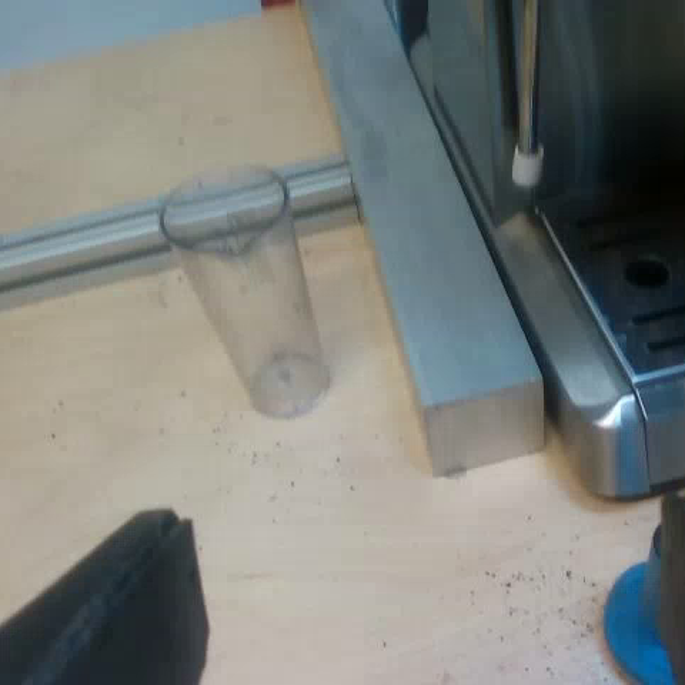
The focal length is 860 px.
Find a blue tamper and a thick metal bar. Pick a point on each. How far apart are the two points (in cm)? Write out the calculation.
Blue tamper: pixel (632, 628), depth ≈ 31.6 cm
Thick metal bar: pixel (430, 271), depth ≈ 39.9 cm
Offset in the image plane ≈ 15.5 cm
Depth offset = 39.9 − 31.6 = 8.3 cm
Distance = √(offset in the image plane² + depth offset²) = √(15.5² + 8.3²) = 17.6 cm
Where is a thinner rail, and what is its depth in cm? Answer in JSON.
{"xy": [102, 250], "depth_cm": 48.9}
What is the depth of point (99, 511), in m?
0.399
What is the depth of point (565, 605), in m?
0.339
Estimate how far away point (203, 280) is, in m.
0.352
